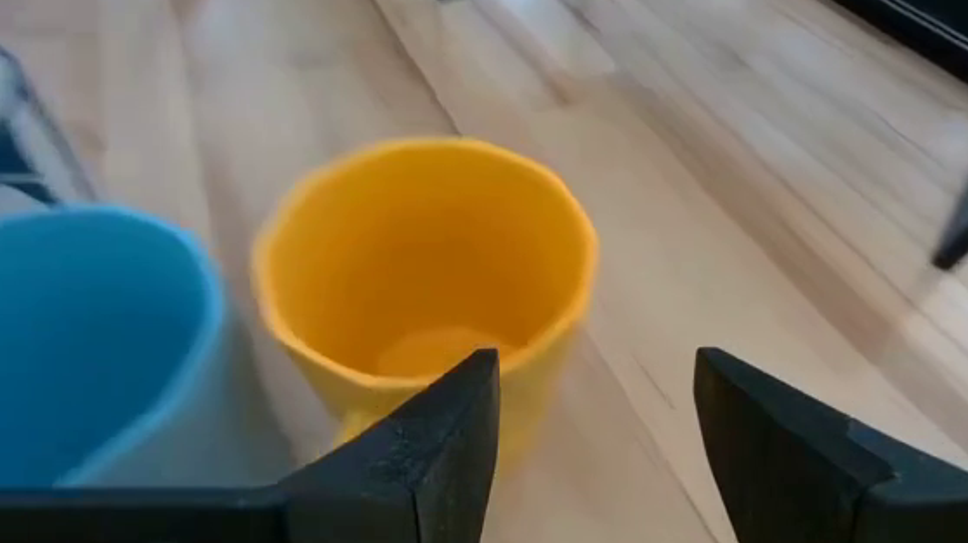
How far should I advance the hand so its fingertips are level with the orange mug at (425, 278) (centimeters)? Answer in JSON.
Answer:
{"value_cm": 10.2}
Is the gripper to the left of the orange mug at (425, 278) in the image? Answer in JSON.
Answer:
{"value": false}
